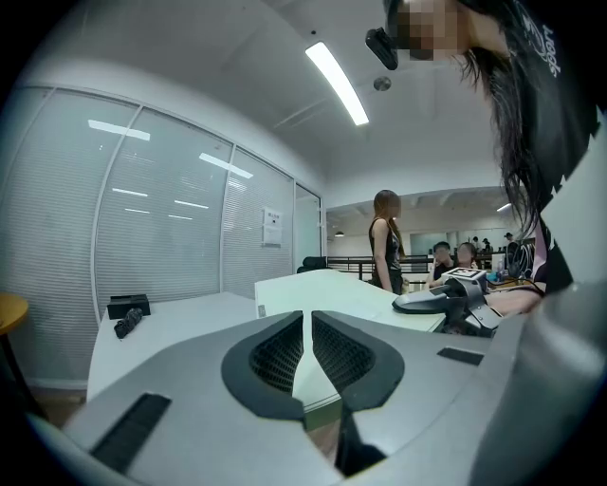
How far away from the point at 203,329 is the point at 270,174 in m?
1.86

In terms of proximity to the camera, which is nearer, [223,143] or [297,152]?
[223,143]

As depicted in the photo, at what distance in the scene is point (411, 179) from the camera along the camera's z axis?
204.0 cm

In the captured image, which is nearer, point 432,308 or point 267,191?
point 432,308

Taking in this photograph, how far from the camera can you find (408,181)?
207.5 cm

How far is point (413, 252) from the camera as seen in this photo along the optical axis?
6.06 meters

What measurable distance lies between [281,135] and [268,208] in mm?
1320

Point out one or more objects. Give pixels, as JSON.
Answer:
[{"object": "board", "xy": [332, 294]}]

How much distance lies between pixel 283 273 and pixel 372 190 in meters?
2.19

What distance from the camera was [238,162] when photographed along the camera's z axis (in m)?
1.42

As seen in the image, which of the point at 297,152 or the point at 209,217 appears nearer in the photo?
the point at 209,217

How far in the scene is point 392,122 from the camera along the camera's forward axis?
2.10 m

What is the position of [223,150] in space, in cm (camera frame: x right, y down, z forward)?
(-86.1, -99.5, 125.8)

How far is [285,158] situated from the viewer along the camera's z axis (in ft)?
6.72

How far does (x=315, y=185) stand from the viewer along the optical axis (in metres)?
2.76

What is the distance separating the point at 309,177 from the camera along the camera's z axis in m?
2.60

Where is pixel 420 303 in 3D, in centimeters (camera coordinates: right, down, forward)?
(16.8, 8.6, 16.4)

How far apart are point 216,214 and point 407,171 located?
117.28 inches
